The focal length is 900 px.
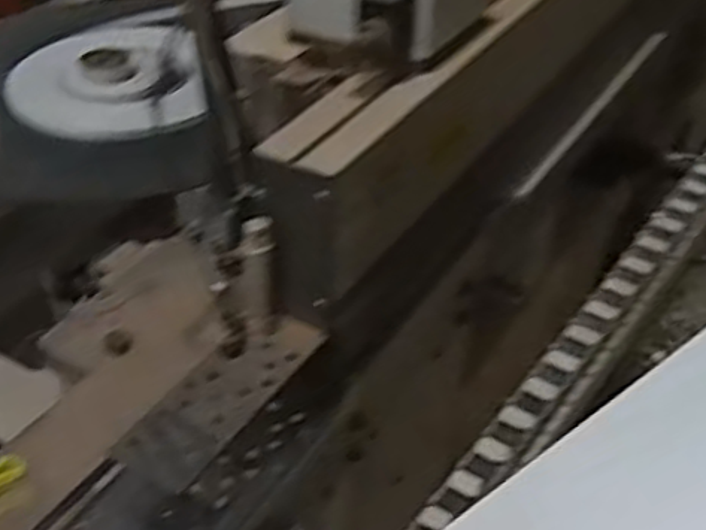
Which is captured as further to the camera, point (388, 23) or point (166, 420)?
point (388, 23)

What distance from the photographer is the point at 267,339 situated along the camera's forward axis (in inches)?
33.21

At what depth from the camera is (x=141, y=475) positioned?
722 mm

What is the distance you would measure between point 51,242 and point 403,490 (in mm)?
887

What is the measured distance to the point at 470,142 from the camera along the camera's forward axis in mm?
991

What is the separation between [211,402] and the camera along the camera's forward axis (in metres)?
0.77

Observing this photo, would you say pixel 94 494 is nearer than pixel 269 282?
Yes

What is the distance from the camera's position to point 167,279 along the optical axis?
970mm

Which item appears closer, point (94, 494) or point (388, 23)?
point (94, 494)

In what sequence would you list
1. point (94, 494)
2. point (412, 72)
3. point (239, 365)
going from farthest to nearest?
point (412, 72), point (239, 365), point (94, 494)

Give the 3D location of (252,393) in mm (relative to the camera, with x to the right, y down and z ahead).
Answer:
(-87, 113, 781)

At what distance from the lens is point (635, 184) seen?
1.81 meters

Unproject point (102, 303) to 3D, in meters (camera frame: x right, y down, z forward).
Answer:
(-0.277, 0.043, 0.970)

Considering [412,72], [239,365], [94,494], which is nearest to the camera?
[94,494]

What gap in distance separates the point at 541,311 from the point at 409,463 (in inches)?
16.43

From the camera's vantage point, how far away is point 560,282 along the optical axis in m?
1.59

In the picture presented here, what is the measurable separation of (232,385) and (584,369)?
1.230ft

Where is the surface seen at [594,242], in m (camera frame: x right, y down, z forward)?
(0.424, -0.037, 1.716)

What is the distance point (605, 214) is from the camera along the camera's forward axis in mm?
1750

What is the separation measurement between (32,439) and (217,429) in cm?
19.3

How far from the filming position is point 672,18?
1969 mm

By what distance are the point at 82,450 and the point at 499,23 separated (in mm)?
613

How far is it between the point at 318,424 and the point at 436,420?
43.8 cm
